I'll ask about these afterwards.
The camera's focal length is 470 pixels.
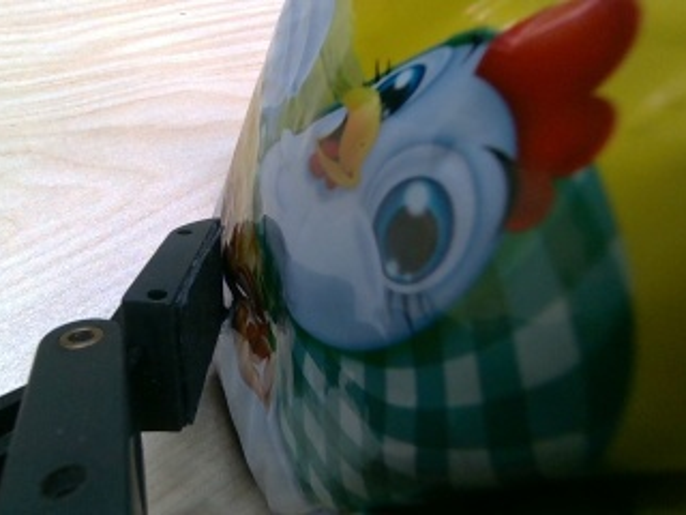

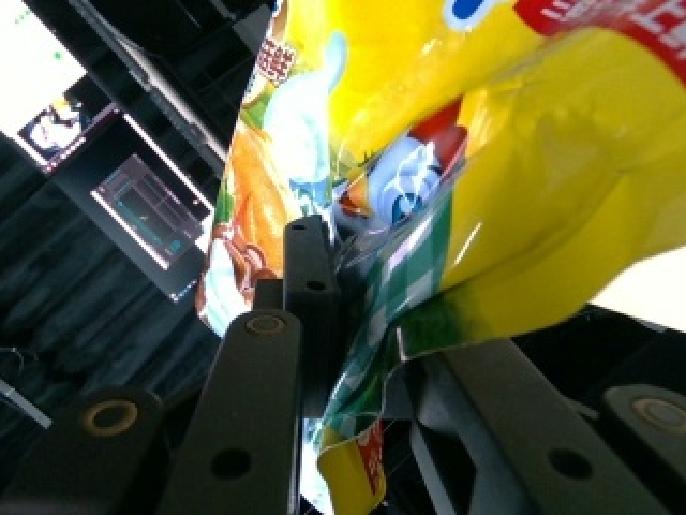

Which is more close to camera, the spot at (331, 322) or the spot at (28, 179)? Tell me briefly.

Looks like the spot at (331, 322).

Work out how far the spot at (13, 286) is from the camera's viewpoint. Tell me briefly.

Maybe 229.5 centimeters.

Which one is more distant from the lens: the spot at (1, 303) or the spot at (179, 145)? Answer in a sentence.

I'd go with the spot at (1, 303).

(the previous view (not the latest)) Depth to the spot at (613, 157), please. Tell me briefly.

Close to 4.2 centimeters.

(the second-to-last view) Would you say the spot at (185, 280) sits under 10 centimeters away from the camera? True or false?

true

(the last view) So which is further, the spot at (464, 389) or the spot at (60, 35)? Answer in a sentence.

The spot at (60, 35), it's more distant.

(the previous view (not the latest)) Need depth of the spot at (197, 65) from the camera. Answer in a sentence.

It's roughly 17.4 centimeters from the lens.

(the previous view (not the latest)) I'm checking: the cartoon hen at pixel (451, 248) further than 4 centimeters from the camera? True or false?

true

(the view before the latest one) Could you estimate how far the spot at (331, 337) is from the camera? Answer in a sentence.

I'd estimate 6.6 centimeters.

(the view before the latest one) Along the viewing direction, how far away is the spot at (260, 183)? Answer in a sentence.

The depth is 8.0 centimeters.

